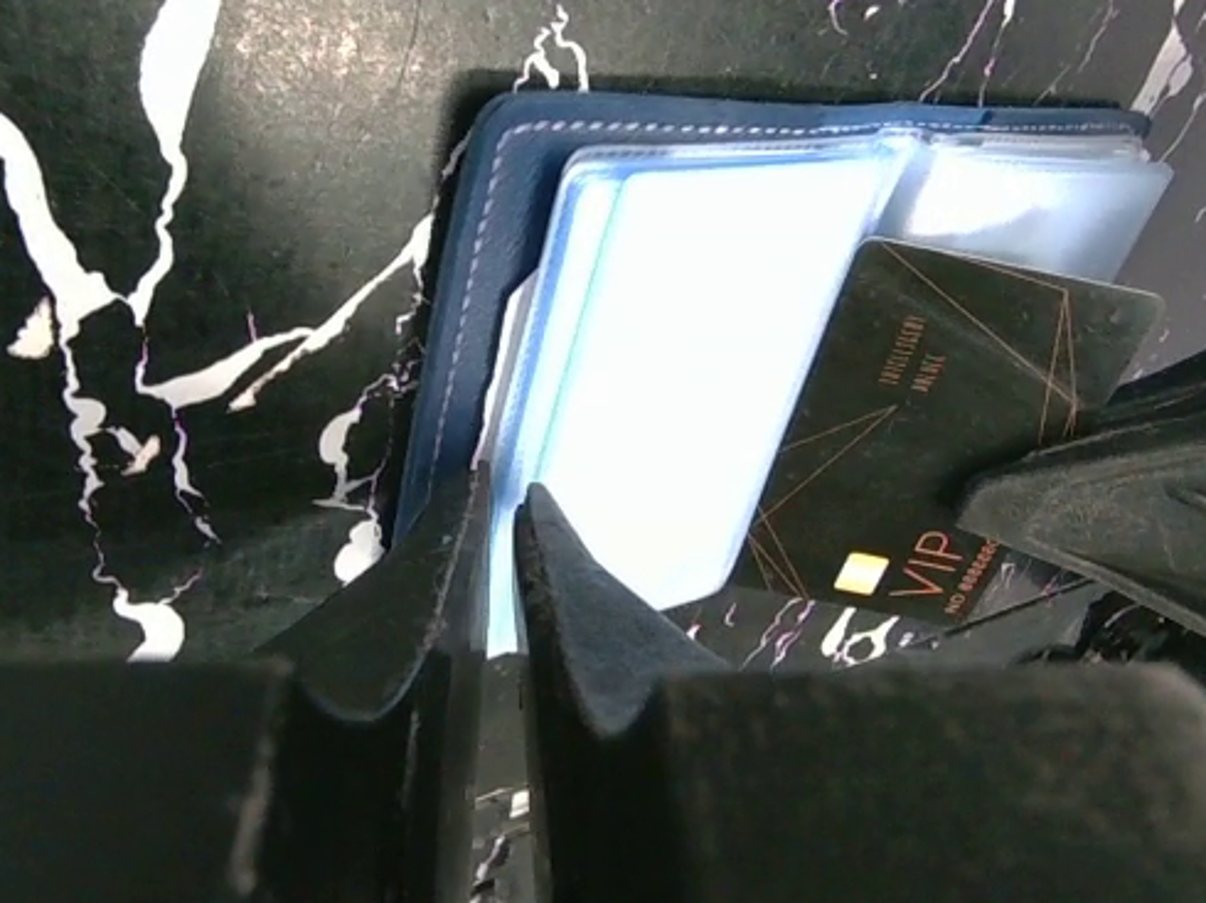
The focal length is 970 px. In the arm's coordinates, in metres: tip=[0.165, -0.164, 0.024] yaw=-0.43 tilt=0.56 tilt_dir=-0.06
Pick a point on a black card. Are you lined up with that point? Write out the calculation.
Black card: pixel (958, 365)
Going straight down, the gripper lands at: (467, 453)
Offset right in the image ≈ 0.088 m
Offset up in the image ≈ 0.001 m
Image right, in the arm's axes = (cos(yaw), sin(yaw)) = (cos(-0.43), sin(-0.43)) = (0.909, -0.417)
Image up, in the arm's axes = (-sin(yaw), cos(yaw)) = (0.417, 0.909)
Move = offset right * image right + offset up * image up = 0.088 * (0.909, -0.417) + 0.001 * (0.417, 0.909) = (0.080, -0.036) m
Target = tip + move = (0.165, -0.164) + (0.080, -0.036) = (0.245, -0.200) m
Length of the move = sqrt(0.080^2 + (-0.036)^2) = 0.088 m
Lined up (within 0.02 m)? 0.088 >= 0.02, so no
